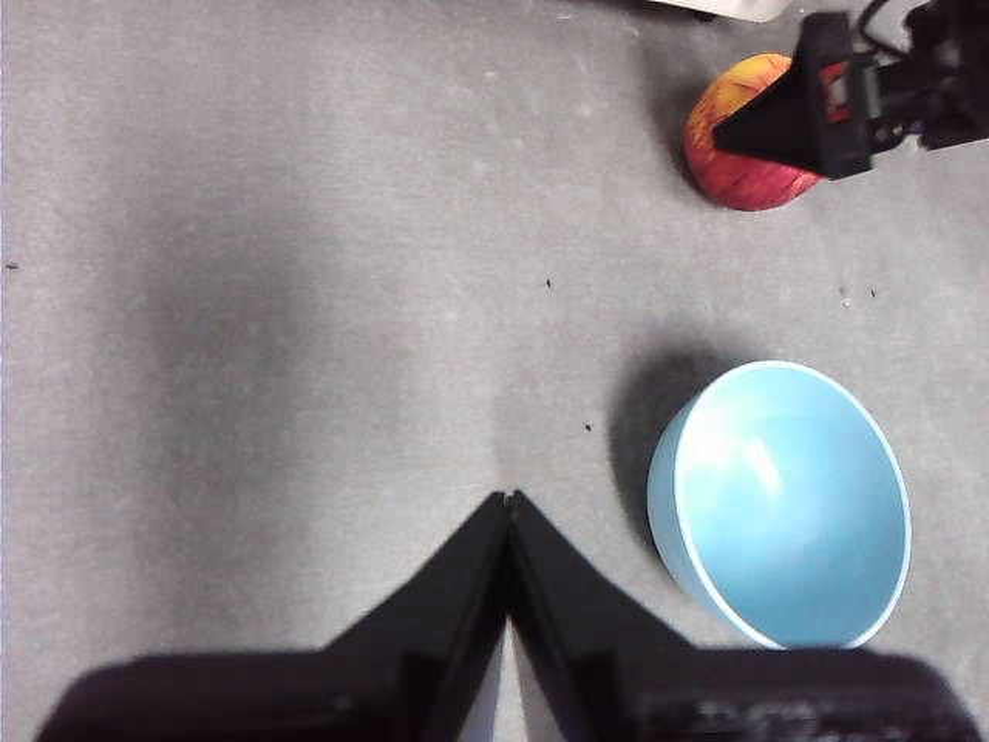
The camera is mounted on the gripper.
Question: The apple would end up on which side, left or right, if the picture were turned through 360°?
[a] left [b] right
Answer: [b]

Question: Measured horizontally, which side edge of the photo is a shorter distance from the apple: right or left?
[a] left [b] right
Answer: [b]

